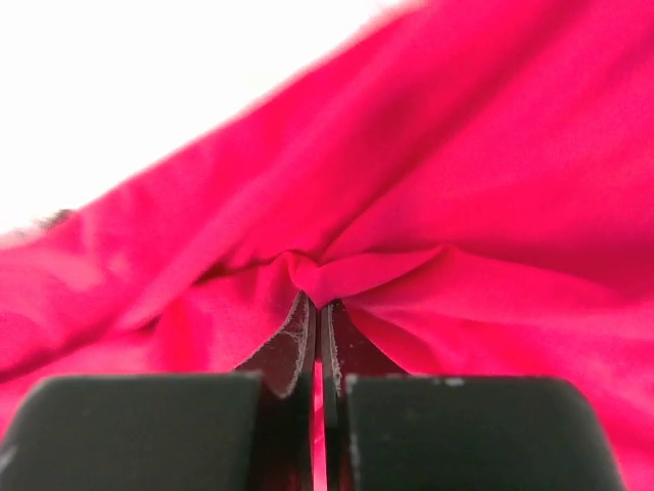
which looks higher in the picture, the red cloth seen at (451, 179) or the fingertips the red cloth seen at (451, 179)
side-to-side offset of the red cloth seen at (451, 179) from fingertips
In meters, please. 0.046 m to the right
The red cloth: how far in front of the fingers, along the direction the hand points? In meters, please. 0.026 m
